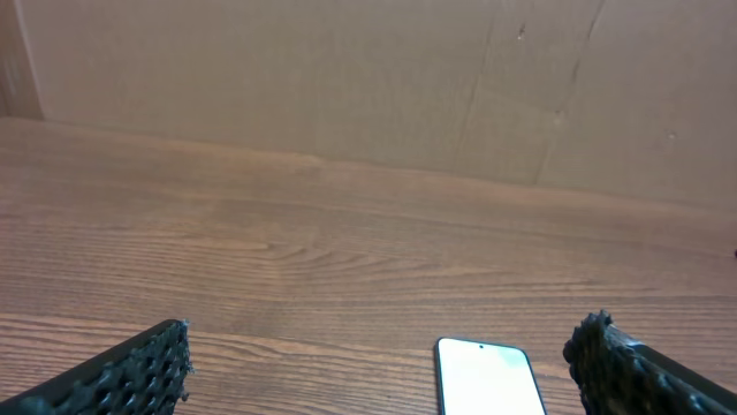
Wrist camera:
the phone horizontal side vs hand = right
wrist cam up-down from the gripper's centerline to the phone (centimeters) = 17 down
